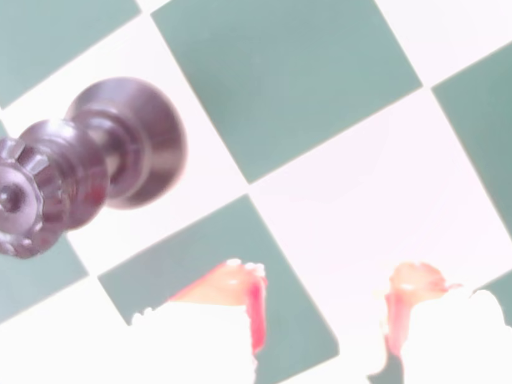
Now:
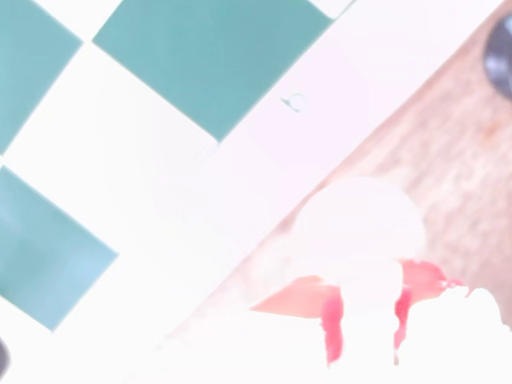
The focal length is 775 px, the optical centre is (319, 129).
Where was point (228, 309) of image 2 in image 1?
out of view
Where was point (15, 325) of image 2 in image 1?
out of view
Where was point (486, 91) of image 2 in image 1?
out of view
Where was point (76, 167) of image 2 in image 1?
out of view
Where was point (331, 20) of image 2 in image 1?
out of view
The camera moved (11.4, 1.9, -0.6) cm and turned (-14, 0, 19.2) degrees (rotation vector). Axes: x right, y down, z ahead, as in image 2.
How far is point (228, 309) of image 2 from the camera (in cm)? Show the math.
In image 1: out of view, so can't triangulate
Depth by eye ≈ 18.2 cm
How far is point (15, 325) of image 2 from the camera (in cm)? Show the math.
In image 1: out of view, so can't triangulate
Depth by eye ≈ 18.3 cm
